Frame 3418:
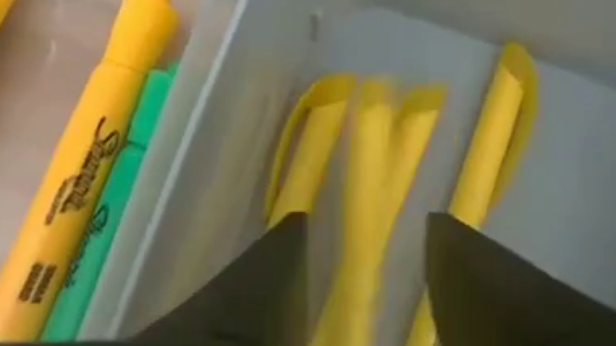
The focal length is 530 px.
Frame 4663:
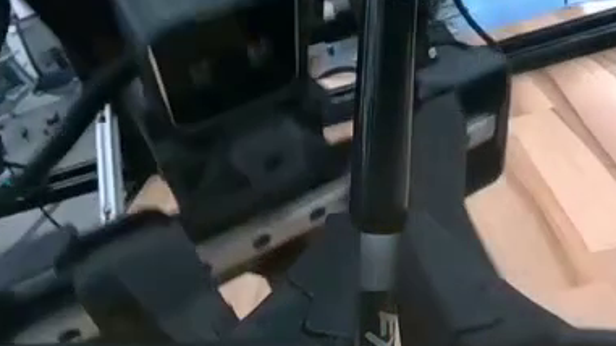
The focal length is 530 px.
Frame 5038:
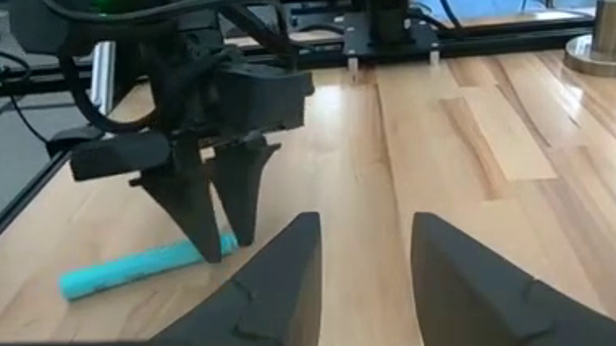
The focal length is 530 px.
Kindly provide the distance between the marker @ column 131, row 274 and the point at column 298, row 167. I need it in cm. About 17.7 centimetres, straight-line.
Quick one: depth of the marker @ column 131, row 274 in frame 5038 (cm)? That's 36.7 centimetres.
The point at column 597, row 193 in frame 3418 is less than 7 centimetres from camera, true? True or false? False
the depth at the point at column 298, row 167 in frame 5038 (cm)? About 48.2 centimetres.
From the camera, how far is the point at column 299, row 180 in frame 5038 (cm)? I'd estimate 46.3 centimetres.
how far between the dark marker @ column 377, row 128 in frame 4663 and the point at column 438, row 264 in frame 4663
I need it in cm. It comes to 2.7 centimetres.
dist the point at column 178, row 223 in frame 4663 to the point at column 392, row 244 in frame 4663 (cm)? My estimate is 6.8 centimetres.
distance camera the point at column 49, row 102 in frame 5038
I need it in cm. 73.7 centimetres from the camera.
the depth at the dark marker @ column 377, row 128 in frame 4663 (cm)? Its depth is about 9.4 centimetres.
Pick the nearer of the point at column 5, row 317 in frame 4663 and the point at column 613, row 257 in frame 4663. The point at column 5, row 317 in frame 4663, I think.
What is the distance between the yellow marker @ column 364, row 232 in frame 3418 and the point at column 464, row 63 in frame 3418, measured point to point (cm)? ~6.7 centimetres
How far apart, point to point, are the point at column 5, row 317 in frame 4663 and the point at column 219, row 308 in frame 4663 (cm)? Around 5.7 centimetres, point to point.
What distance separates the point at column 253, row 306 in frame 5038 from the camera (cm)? Approximately 6.7 centimetres.
